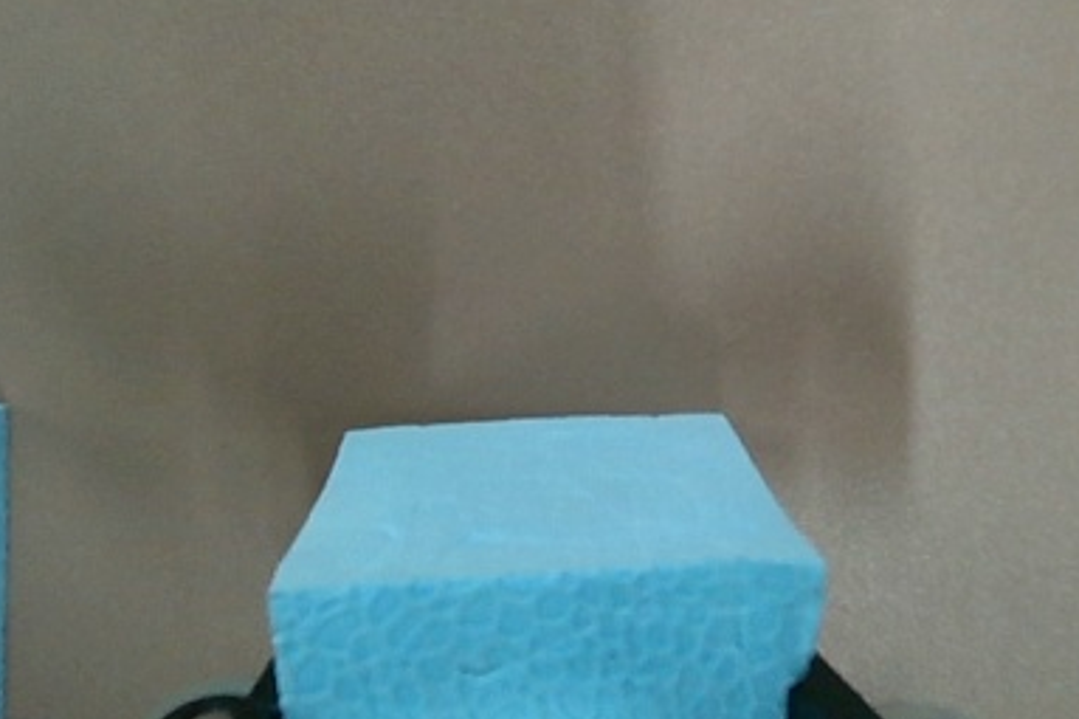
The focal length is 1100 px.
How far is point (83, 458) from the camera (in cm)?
17.5
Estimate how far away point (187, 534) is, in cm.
17.6
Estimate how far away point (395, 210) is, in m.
0.170
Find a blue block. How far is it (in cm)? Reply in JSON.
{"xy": [542, 624], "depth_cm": 11.7}
